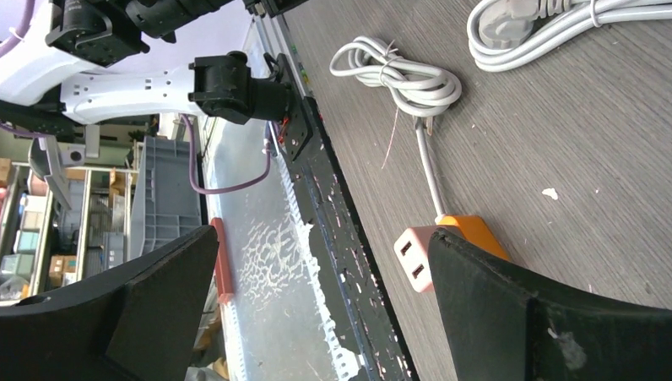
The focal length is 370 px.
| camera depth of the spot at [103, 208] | 3.399 m. |
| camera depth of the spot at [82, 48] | 0.348 m. |
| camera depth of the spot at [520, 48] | 0.249 m. |
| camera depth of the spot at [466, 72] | 0.308 m. |
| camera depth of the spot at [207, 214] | 1.120 m. |
